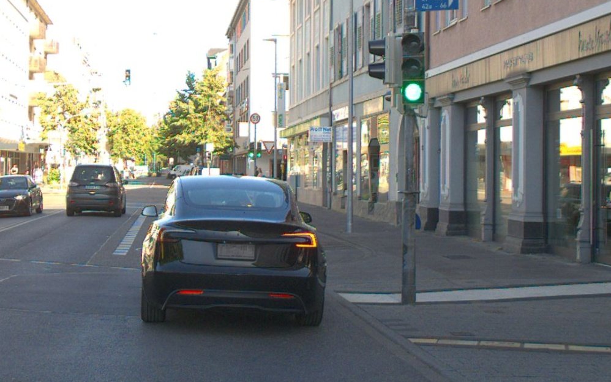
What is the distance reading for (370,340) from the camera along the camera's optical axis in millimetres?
9376

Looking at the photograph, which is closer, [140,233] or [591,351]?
[591,351]

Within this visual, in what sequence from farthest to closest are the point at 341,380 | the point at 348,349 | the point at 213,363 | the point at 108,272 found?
the point at 108,272
the point at 348,349
the point at 213,363
the point at 341,380

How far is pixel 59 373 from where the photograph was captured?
737 cm

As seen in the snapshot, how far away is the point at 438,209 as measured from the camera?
2579 cm

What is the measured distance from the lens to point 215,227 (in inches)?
354

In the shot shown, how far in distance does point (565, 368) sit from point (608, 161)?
938 cm

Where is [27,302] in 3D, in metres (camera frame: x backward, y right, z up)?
(-11.24, -3.22, -1.24)

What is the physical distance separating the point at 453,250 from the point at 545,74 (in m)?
3.71

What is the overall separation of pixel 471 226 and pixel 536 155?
492 centimetres

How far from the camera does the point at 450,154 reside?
79.2 feet

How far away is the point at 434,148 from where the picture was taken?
25780 millimetres

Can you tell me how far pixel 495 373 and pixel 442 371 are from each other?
399 mm

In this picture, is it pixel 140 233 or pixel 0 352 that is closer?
pixel 0 352

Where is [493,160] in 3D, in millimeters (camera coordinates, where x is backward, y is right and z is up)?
(-21923, 4035, 628)

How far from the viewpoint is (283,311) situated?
29.2ft

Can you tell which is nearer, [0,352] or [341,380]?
[341,380]

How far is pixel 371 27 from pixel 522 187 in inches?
583

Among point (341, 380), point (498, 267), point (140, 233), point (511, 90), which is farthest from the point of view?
point (140, 233)

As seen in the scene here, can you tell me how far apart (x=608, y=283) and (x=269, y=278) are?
22.0 ft

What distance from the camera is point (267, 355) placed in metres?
8.33

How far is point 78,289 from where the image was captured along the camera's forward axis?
490 inches

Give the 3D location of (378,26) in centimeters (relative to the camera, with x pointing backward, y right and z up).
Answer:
(-3208, 234, 504)
